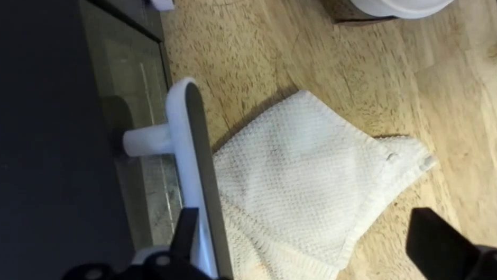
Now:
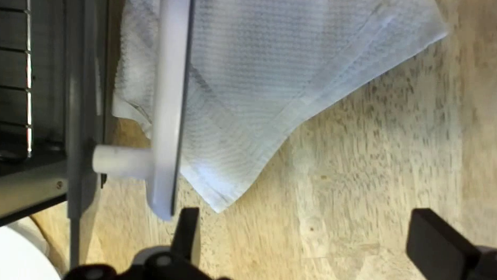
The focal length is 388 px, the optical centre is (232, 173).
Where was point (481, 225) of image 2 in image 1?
hidden
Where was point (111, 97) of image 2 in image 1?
hidden
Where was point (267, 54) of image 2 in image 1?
[323, 207]
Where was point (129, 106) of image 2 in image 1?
hidden
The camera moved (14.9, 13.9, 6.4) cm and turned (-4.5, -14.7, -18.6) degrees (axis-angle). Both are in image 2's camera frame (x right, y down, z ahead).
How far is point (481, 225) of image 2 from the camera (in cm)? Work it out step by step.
Match in image 1: hidden, so can't triangulate
Depth ≈ 30.8 cm
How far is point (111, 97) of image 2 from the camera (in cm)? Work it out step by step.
Match in image 1: hidden, so can't triangulate
Depth ≈ 33.5 cm
